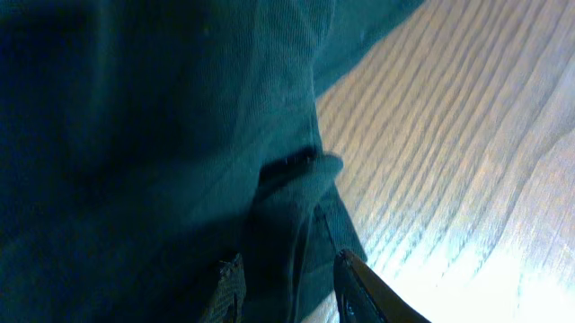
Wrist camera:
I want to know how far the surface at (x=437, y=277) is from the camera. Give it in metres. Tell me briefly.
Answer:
From the lens, the surface at (x=437, y=277) is about 0.117m away.
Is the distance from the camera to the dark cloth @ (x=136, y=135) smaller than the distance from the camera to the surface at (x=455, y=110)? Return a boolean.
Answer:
True
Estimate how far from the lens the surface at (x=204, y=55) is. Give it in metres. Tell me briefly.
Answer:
The camera is separated from the surface at (x=204, y=55) by 0.091m.
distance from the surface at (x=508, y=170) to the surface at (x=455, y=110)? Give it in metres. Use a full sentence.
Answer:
The straight-line distance between the surface at (x=508, y=170) and the surface at (x=455, y=110) is 0.035m.
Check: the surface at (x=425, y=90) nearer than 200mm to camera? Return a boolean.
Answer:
True
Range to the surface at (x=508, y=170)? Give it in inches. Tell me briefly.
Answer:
The surface at (x=508, y=170) is at a depth of 5.0in.
